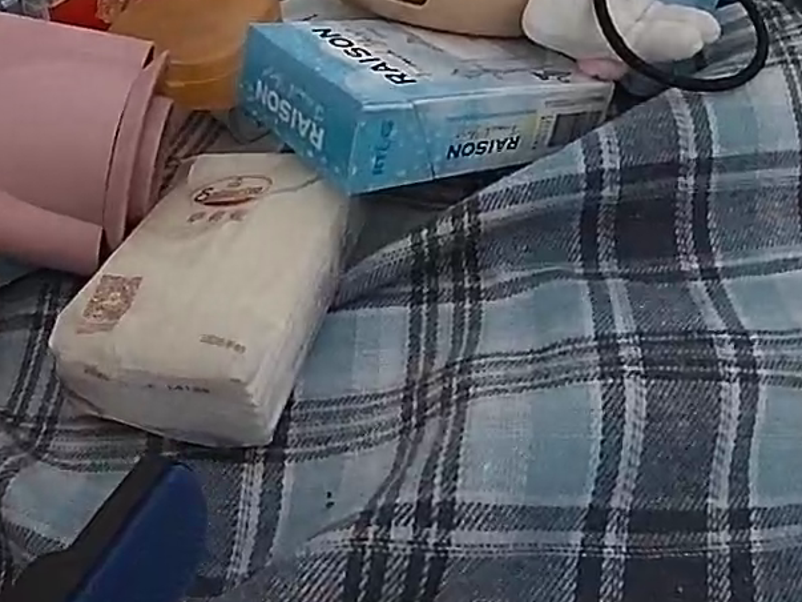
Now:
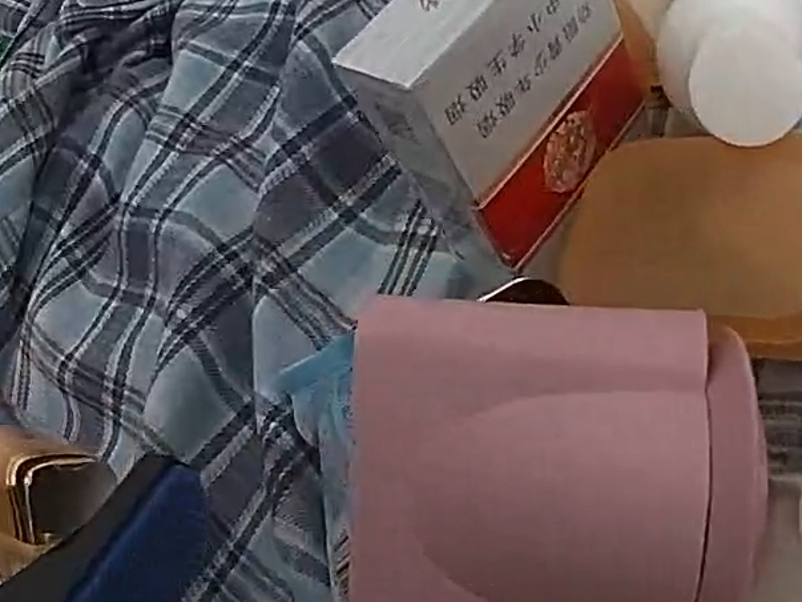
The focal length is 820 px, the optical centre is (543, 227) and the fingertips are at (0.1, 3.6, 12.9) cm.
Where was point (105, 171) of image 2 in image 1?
out of view
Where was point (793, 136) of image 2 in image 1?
out of view
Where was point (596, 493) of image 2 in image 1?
[64, 112]
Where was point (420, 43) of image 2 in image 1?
out of view
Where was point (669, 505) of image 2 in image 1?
[98, 125]
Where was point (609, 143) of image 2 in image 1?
out of view
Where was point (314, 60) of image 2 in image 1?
out of view
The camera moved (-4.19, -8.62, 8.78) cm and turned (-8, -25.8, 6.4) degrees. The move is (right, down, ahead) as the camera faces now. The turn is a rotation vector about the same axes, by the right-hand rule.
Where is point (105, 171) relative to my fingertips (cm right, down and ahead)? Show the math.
In image 1: out of view, so can't triangulate
Depth: about 29.8 cm
Right of the camera: about -17.7 cm
Down from the camera: about -2.3 cm
Offset = (right, down, depth) - fingertips = (-17.7, -2.3, 29.8) - (0.1, 3.6, 12.9) = (-17.8, -5.9, 16.9) cm
If I closed now, would that point be between the fingertips? no
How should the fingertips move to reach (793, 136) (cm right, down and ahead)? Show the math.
In image 1: out of view, so can't triangulate
Depth: about 14.9 cm
Right of the camera: about 4.7 cm
Down from the camera: about -1.7 cm
Offset = (right, down, depth) - fingertips = (4.7, -1.7, 14.9) - (0.1, 3.6, 12.9) = (4.6, -5.3, 2.0) cm
If I closed now, would that point be between the fingertips? no
